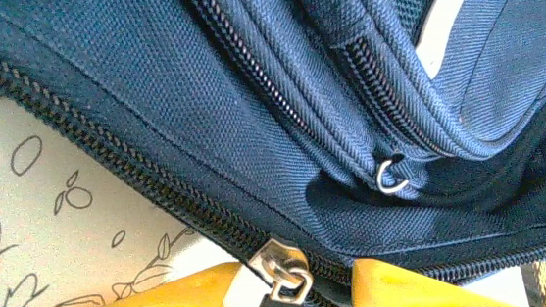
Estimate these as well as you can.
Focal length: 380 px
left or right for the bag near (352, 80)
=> right
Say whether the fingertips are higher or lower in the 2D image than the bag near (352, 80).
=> lower
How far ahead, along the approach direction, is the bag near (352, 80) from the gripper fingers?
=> 0.018 m
